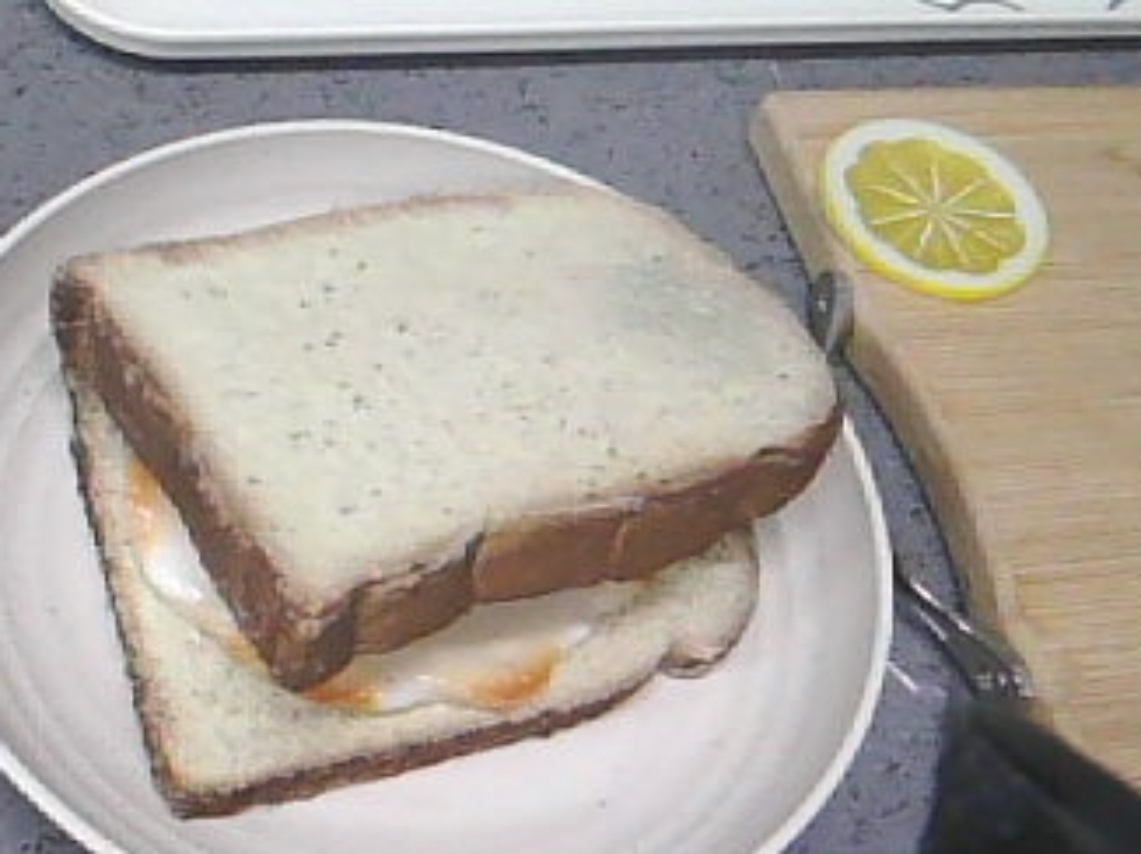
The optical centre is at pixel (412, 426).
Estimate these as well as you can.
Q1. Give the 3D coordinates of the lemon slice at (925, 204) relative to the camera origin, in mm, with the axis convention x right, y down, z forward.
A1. (128, -55, 430)

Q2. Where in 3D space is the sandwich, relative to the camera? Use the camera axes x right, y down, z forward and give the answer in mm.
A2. (3, 7, 304)

